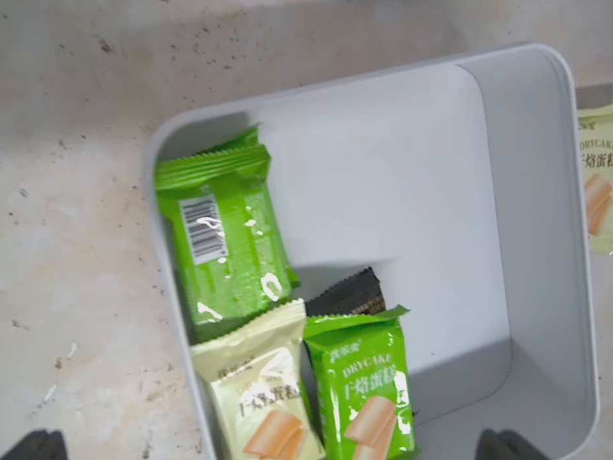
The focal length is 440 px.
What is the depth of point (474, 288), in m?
0.250
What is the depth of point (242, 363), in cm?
18.5
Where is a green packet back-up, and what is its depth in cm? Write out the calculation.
Pixel: (227, 249)
Edges: (206, 152), (251, 318)
Apparent size = √((251 − 206)² + (318 − 152)²) = 172 px
Real size ≈ 6.9 cm
Depth = focal length × real size / apparent size = 440 × 6.9 / 172 = 17.7 cm
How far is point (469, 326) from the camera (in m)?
0.250
